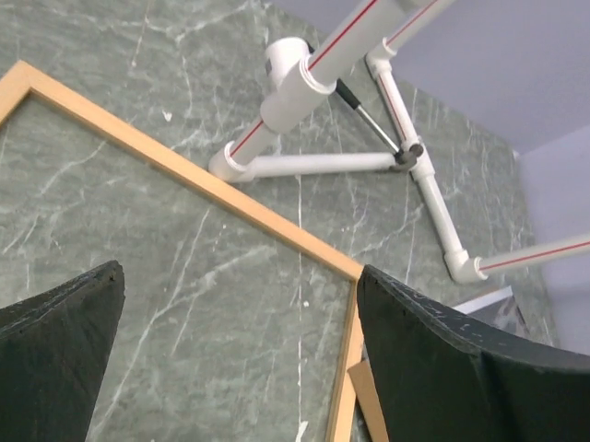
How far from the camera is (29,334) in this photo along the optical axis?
81mm

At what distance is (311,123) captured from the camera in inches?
22.05

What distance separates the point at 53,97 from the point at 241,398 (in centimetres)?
32.6

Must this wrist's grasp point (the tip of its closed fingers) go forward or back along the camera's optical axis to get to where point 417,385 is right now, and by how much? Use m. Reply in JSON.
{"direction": "back", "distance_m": 0.051}

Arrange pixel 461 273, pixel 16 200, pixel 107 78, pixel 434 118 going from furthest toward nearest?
pixel 434 118 → pixel 461 273 → pixel 107 78 → pixel 16 200

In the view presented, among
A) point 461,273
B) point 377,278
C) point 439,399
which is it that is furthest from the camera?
point 461,273

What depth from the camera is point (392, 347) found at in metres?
0.11

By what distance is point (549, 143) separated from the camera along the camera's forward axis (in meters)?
0.94

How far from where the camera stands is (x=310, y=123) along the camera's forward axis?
22.04 inches

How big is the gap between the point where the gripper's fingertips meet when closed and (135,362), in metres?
0.23

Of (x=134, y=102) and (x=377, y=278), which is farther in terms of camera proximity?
(x=134, y=102)

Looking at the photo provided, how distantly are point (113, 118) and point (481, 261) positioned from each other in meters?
0.52

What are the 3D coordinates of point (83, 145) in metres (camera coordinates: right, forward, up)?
(-0.199, 0.356, 0.072)

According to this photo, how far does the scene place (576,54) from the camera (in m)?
0.72

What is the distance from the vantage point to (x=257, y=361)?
1.292ft

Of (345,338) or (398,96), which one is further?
(398,96)

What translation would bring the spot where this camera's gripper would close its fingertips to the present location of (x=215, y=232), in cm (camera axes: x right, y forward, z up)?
(-6.3, 26.4, 0.6)

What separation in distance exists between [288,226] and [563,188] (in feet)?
2.39

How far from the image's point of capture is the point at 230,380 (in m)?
0.37

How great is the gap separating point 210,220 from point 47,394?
328 mm

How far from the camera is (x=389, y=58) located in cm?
67.6

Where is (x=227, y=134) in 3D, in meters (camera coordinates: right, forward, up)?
(-0.080, 0.464, 0.101)

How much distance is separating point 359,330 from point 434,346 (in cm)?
39.0

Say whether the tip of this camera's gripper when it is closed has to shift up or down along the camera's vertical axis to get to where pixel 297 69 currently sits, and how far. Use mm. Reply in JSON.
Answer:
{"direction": "up", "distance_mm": 128}

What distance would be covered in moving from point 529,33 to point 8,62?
0.73 meters

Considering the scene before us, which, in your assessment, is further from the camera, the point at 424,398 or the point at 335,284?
the point at 335,284

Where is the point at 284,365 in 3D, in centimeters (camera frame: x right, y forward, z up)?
(-1.2, 41.1, -14.9)
